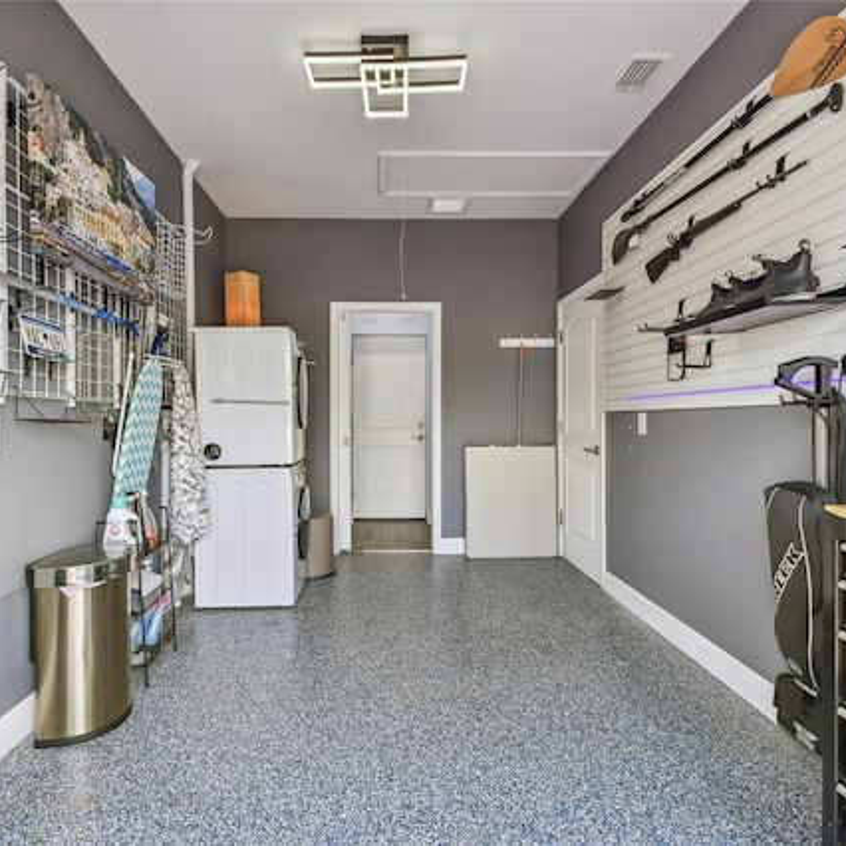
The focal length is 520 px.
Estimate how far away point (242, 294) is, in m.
3.621
